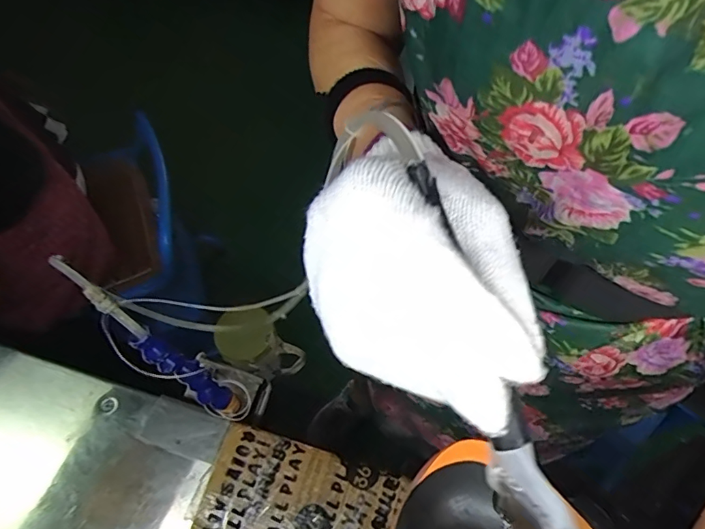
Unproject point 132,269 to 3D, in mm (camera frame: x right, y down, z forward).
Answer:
(-421, 9, 923)

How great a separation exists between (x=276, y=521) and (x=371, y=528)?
93 millimetres

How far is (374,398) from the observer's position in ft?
2.240

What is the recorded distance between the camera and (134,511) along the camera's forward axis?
18.91 inches

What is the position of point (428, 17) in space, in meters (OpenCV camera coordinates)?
(0.033, -0.106, 0.202)

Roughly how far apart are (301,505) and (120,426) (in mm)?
214

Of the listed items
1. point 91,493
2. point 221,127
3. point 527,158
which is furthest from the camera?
point 221,127

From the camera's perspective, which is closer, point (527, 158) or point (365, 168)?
point (365, 168)

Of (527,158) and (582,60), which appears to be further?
(527,158)

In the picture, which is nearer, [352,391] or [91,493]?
[91,493]

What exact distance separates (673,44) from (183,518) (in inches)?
20.80

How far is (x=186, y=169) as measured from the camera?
1.000m

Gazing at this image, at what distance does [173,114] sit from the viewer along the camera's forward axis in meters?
0.870

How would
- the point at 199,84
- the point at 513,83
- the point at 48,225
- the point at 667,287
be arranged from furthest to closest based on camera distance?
the point at 199,84 > the point at 48,225 > the point at 667,287 > the point at 513,83

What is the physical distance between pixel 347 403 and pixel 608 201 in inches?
39.92

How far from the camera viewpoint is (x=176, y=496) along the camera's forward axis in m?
0.488

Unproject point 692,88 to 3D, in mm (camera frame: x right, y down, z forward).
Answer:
(108, -56, 147)

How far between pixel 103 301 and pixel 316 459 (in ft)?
0.850

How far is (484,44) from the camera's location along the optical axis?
181mm

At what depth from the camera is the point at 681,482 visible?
0.256 metres

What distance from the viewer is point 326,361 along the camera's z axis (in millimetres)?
1237

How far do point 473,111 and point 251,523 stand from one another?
0.439 metres

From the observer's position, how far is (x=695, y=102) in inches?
5.86
